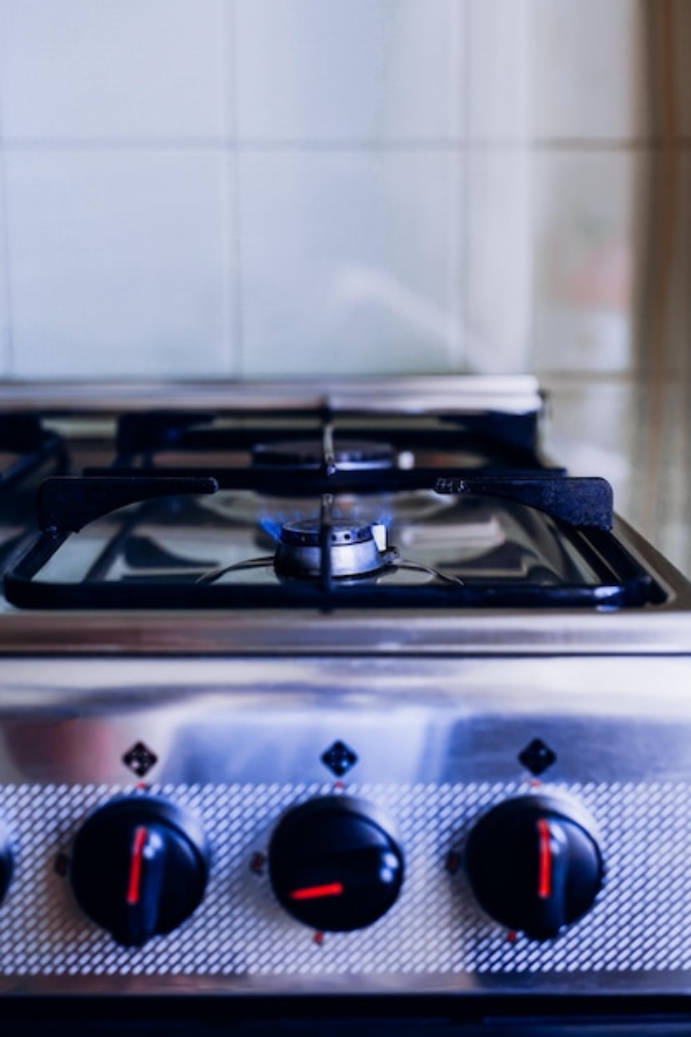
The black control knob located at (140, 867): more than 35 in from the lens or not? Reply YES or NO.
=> NO
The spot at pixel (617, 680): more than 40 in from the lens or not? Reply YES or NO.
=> NO
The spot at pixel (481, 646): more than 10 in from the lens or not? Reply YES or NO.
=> YES
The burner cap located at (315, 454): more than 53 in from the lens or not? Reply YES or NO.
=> NO
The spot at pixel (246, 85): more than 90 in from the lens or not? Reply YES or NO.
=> NO
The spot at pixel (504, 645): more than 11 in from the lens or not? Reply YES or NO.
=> YES
